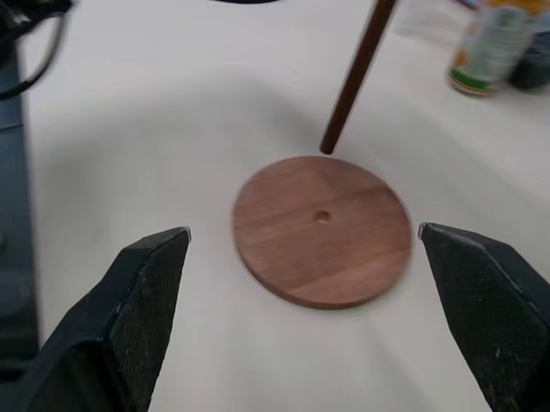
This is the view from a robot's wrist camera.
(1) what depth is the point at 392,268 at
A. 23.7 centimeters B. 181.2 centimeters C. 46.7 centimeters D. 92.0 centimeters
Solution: A
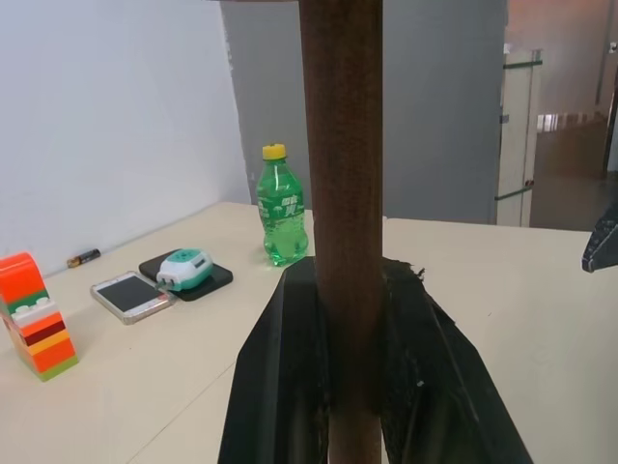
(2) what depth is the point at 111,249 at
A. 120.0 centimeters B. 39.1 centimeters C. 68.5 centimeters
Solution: C
